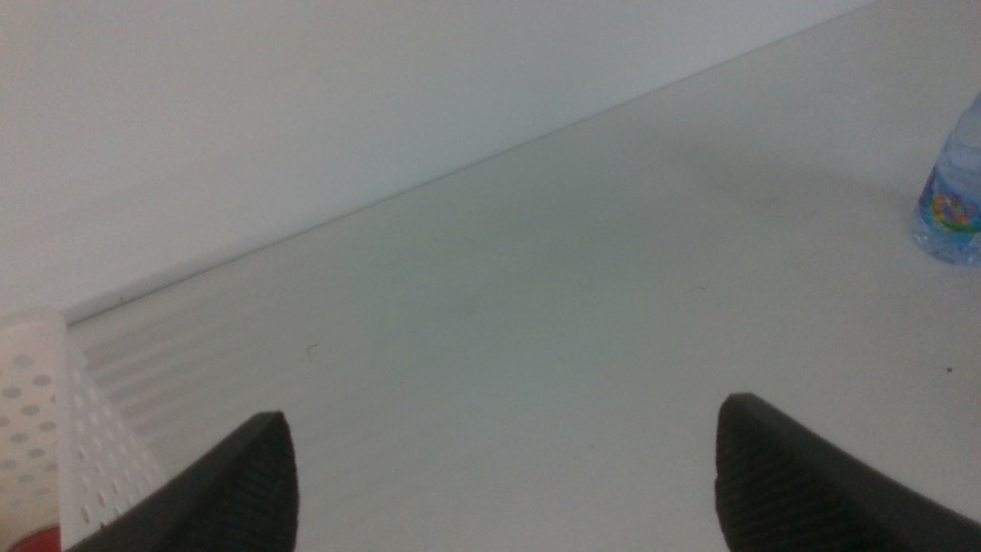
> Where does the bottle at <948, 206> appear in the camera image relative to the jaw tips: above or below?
Above
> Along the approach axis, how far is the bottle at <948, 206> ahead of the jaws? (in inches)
13.3 inches
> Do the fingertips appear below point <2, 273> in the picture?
Yes
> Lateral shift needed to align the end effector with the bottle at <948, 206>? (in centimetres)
Right by 29.3 centimetres
